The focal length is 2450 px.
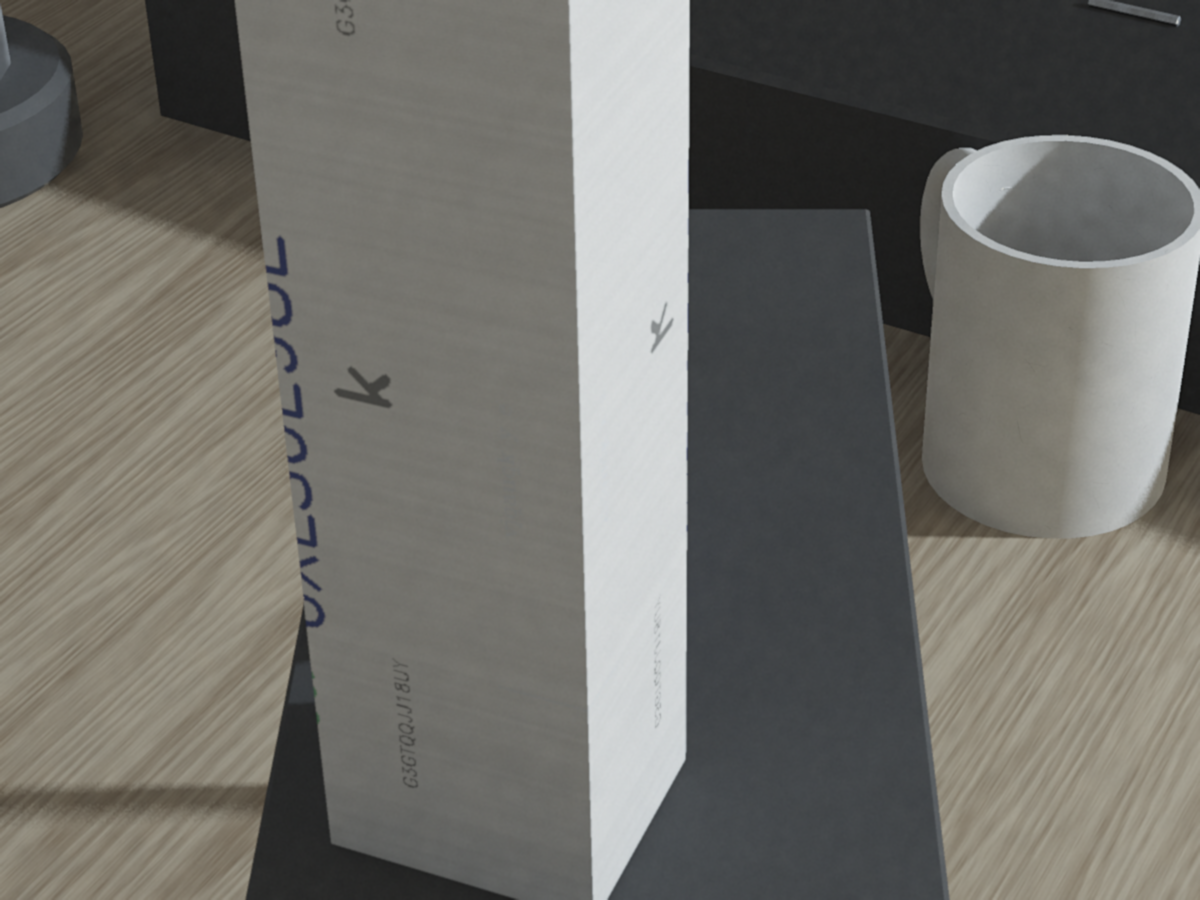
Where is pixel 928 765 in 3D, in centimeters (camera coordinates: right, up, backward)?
(5.4, -5.2, -40.1)

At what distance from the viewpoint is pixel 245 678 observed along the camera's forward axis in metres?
0.66

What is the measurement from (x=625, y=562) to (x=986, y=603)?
343mm

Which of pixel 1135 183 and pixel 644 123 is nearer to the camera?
pixel 644 123

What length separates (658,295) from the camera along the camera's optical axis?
33.7 cm

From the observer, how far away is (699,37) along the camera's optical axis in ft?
3.11

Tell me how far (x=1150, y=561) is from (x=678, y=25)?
1.330 feet

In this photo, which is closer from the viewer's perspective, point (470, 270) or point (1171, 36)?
point (470, 270)

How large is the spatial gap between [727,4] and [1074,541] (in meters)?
0.35

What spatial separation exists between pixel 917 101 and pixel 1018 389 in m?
0.26

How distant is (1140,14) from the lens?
953 mm

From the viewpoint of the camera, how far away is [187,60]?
888 mm

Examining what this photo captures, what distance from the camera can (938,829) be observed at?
390 millimetres

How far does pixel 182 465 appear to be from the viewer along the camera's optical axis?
0.73 metres

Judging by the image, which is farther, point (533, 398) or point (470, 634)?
point (470, 634)

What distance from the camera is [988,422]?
68.4cm

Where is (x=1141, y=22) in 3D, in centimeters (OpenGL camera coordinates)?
(21.0, 16.6, -95.2)
